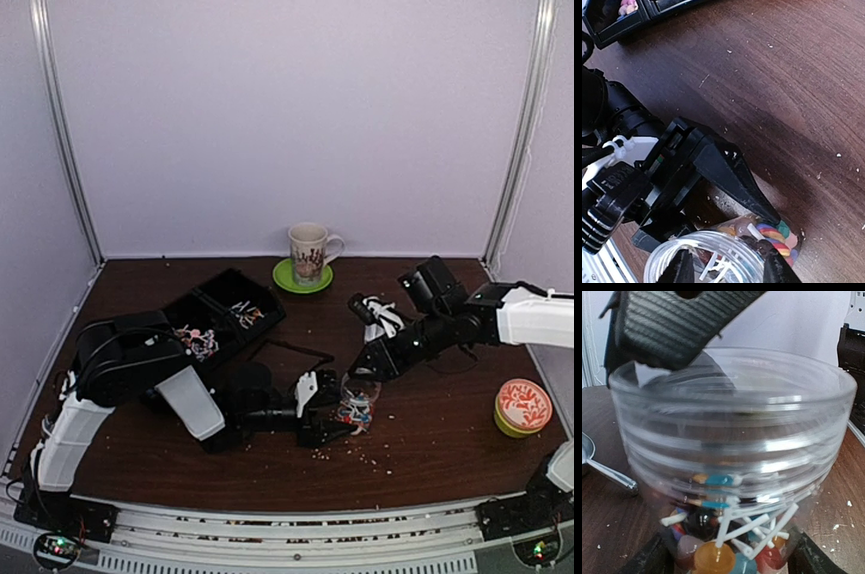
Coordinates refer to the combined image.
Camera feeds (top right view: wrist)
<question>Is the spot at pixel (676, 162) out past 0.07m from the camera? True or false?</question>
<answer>True</answer>
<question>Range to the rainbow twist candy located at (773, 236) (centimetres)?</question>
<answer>15.2cm</answer>
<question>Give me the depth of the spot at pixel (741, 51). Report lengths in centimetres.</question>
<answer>24.6cm</answer>
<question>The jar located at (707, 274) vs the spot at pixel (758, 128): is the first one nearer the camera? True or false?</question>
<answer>True</answer>
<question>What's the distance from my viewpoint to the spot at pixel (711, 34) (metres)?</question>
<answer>0.268m</answer>
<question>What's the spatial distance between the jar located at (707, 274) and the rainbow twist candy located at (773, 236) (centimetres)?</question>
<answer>5.2cm</answer>
